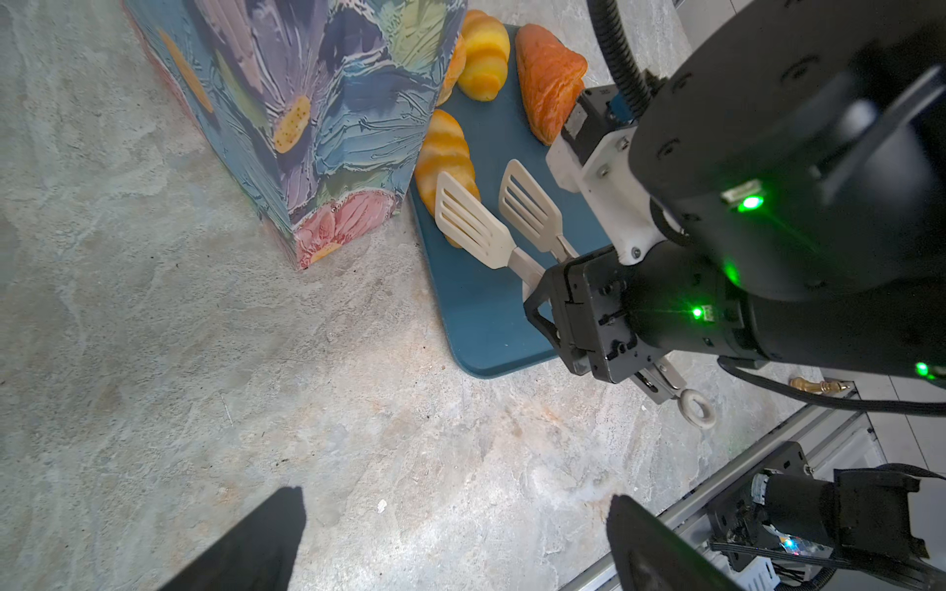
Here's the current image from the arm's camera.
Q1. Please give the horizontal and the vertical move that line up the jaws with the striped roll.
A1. About 0.7 centimetres to the left and 7.4 centimetres up.

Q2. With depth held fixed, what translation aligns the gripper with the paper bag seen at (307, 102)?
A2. Adjust 6.3 centimetres to the left and 10.0 centimetres up.

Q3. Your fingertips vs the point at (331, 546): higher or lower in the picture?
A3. The fingertips are higher in the picture.

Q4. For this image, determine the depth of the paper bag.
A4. The camera is 14.5 centimetres from the paper bag.

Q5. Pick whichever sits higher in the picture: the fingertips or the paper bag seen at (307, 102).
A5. In the picture, the paper bag seen at (307, 102) appears higher than the fingertips.

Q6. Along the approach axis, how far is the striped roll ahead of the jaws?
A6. About 28.0 centimetres.

